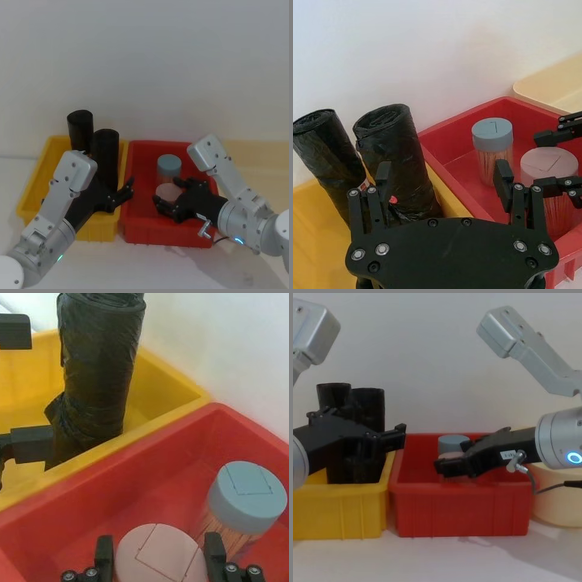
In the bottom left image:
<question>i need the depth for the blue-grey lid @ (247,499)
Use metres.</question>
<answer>0.203 m</answer>
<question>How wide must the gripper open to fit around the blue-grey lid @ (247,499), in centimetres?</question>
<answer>4.5 cm</answer>
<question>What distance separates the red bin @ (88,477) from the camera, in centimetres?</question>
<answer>20.6 cm</answer>
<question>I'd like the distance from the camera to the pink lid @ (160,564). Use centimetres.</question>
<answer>15.5 cm</answer>
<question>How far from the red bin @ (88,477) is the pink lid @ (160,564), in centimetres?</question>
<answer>7.9 cm</answer>
